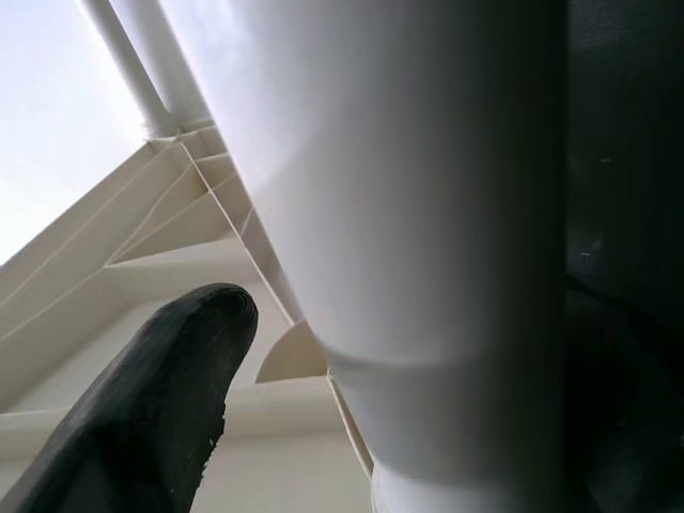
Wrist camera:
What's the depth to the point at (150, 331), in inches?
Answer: 2.7 in
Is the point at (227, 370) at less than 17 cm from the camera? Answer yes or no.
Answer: yes
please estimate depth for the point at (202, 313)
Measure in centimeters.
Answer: 7.4 cm
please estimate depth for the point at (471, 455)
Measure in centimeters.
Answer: 6.6 cm
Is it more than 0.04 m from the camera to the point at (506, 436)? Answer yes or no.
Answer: yes
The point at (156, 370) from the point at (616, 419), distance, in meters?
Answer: 0.068 m
